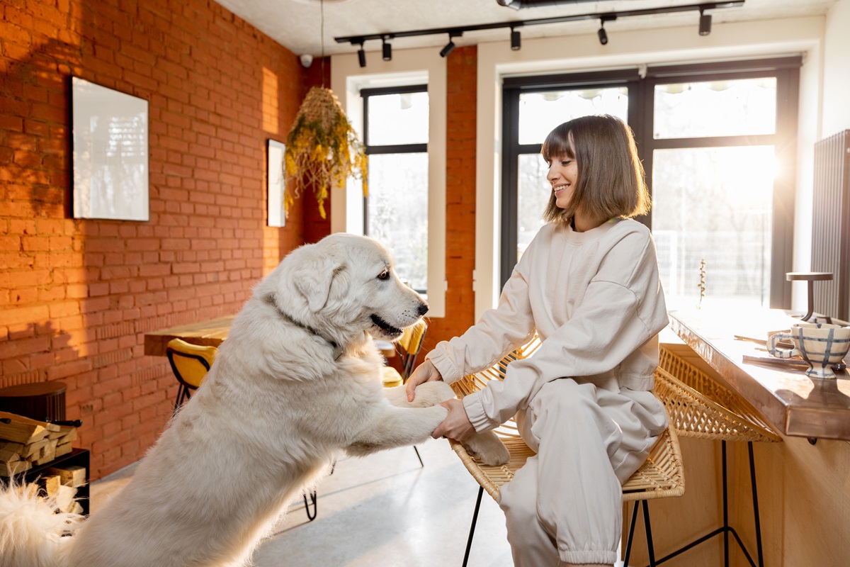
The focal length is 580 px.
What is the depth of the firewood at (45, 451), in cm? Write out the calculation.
Edge pixels: (58, 439), (34, 464)
True size ≈ 14.3 cm
Apparent size = √((58 - 34)² + (464 - 439)²) = 35 px
Distance = focal length × true size / apparent size = 580 × 14.3 / 35 = 237.0 cm
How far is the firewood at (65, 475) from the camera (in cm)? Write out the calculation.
Edge pixels: (47, 474), (85, 474)
True size ≈ 16.6 cm
Apparent size = 85 - 47 = 38 px
Distance = focal length × true size / apparent size = 580 × 16.6 / 38 = 253.4 cm
